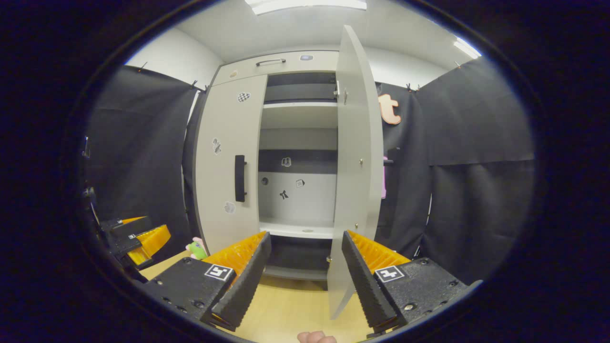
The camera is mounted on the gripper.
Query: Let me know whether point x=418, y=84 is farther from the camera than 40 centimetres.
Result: Yes
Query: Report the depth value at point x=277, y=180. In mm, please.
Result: Point x=277, y=180 sits about 743 millimetres away.
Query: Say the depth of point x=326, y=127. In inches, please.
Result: The camera is 26.4 inches from point x=326, y=127.
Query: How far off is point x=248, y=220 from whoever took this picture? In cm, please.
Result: 43.6 centimetres from the camera.
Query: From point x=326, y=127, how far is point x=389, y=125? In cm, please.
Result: My estimate is 54.2 centimetres.
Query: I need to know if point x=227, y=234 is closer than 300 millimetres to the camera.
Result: No
